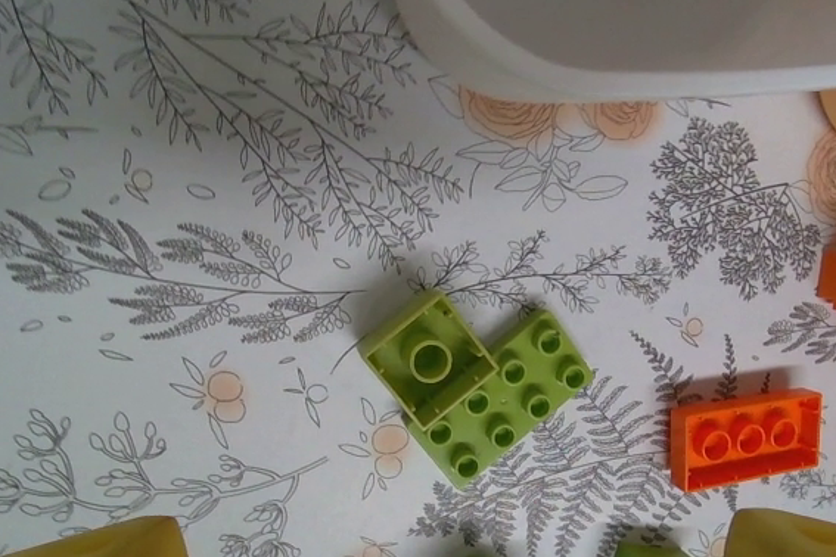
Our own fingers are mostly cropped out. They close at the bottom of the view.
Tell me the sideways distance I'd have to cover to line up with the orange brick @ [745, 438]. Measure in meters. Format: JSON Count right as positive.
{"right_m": 0.119}

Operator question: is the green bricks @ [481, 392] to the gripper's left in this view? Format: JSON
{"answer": false}

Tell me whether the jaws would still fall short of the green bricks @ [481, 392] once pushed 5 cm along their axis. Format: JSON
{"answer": true}

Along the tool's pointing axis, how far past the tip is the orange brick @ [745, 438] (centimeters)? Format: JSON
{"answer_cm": 11.9}

